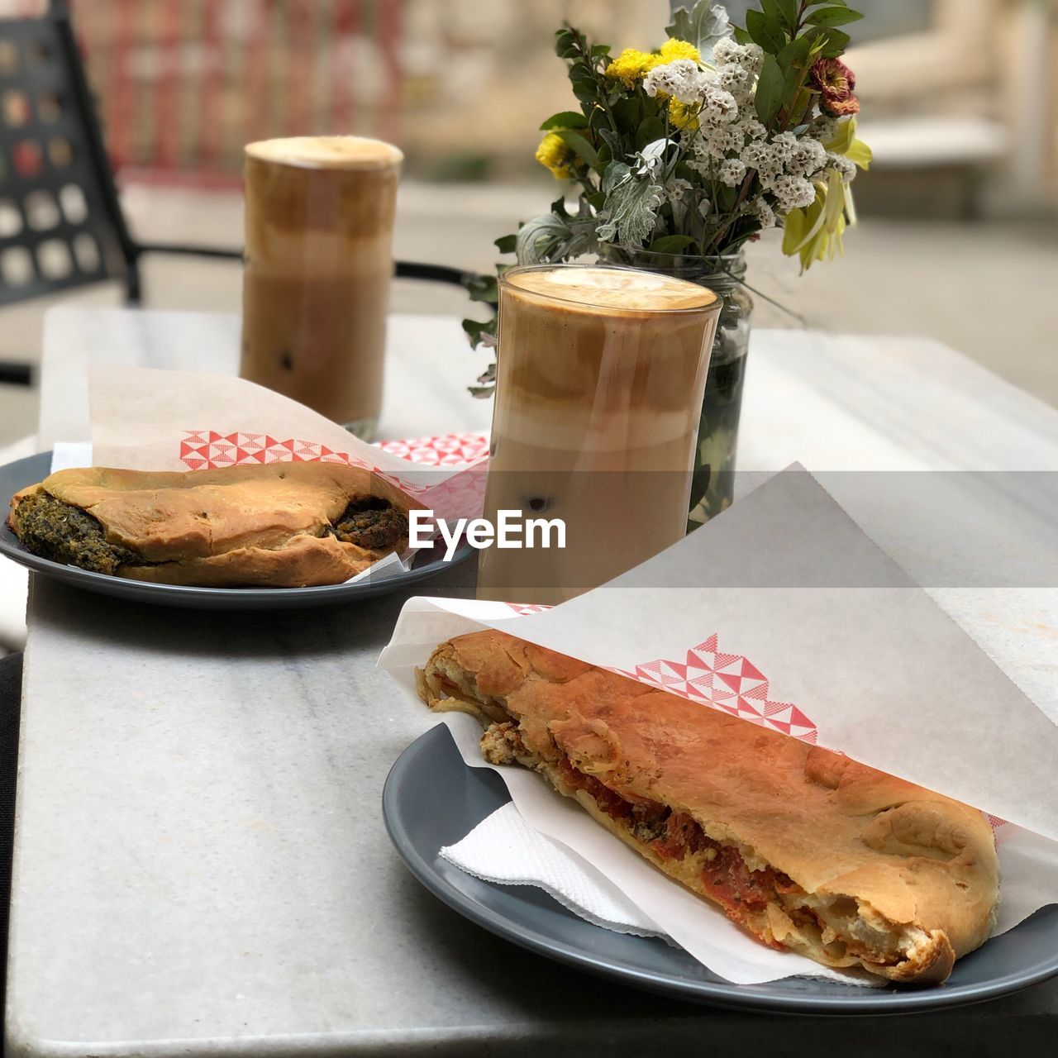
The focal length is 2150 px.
- What's the 3D distance the paper wrapper seen at <264, 437> to the tall glass of iced latte seen at <593, 420> (metres)?
- Measured in 3D, the distance from the paper wrapper seen at <264, 437> to the tall glass of iced latte seen at <593, 420> is 0.171 m.
- At what distance from the camera does the white paper napkin seen at <545, 871> appear (metres)?
- Measured from the camera, the white paper napkin seen at <545, 871> is 0.681 m away.
- What's the camera's distance to the tall glass of iced latte seen at <593, 420> (metres)?
- From the look of it, the tall glass of iced latte seen at <593, 420> is 0.839 m from the camera.
